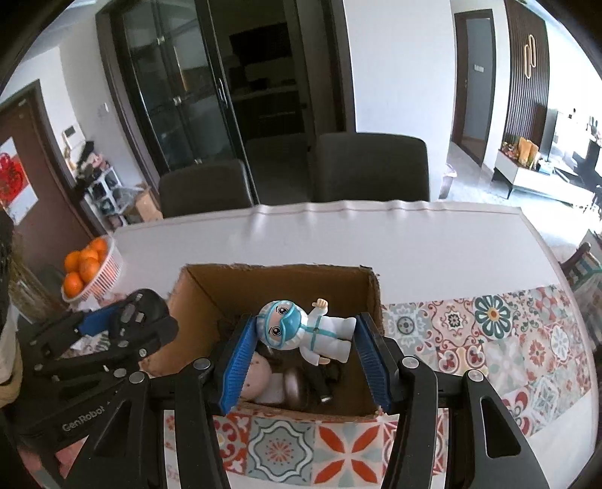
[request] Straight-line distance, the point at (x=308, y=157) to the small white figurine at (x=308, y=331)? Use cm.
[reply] Roughly 166.7cm.
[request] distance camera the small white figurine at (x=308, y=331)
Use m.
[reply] Around 0.108m.
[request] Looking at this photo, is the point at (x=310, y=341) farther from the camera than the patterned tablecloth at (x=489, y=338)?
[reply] nope
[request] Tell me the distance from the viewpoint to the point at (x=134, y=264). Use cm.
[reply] Around 53.7cm.
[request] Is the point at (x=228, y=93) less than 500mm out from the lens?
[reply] nope
